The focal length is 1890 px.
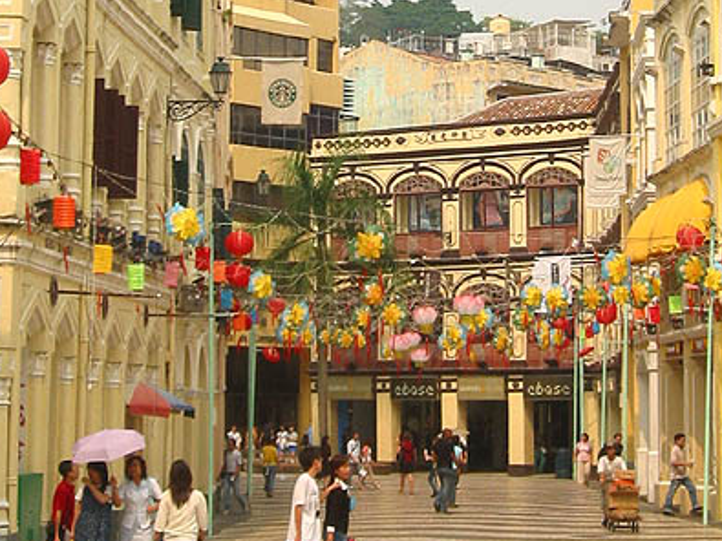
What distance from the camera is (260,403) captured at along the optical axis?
66576 millimetres

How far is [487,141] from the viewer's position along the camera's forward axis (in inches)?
2577

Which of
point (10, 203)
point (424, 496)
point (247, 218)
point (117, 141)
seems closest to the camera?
point (10, 203)

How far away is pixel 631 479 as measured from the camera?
32.5m

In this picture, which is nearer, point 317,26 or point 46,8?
point 46,8

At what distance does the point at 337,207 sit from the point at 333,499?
3695cm

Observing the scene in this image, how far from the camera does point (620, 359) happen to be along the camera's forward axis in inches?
2120

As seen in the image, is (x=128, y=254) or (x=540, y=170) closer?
(x=128, y=254)

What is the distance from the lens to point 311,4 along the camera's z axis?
69800mm

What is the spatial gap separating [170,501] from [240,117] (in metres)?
47.5

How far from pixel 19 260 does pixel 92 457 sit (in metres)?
4.33

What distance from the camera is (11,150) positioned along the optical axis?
24.1m

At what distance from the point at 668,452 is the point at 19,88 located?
21.4 meters

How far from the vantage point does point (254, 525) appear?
3556 centimetres

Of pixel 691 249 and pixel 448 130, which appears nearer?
pixel 691 249

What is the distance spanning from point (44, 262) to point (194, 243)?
38.4ft

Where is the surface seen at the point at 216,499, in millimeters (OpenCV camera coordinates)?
(-2996, 4758, 39584)

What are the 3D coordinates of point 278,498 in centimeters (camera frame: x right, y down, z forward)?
(-203, 562, 4710)

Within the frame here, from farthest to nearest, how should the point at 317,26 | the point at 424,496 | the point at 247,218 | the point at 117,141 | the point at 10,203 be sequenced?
the point at 317,26, the point at 247,218, the point at 424,496, the point at 117,141, the point at 10,203

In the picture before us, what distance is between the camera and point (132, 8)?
3073 cm

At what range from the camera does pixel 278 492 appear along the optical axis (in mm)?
49959

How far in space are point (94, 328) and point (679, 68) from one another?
661 inches

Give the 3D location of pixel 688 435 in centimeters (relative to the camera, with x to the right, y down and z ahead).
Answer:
(670, 338, 3882)
